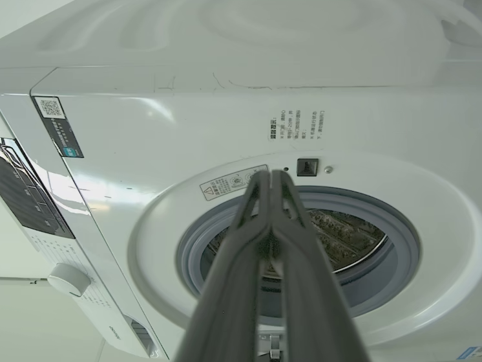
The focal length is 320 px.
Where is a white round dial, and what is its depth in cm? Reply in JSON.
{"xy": [69, 280], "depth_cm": 43.9}
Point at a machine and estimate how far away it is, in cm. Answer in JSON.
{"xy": [459, 107], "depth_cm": 27.2}
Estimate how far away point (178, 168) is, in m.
0.315
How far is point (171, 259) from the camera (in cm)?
44.3
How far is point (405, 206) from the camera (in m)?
0.378
